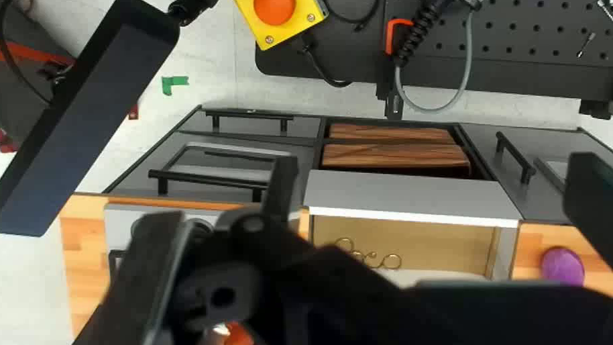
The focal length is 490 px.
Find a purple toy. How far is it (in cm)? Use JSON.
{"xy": [563, 266], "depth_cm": 77.1}
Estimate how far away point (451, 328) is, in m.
0.075
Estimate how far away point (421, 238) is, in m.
0.875
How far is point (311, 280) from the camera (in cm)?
8.9
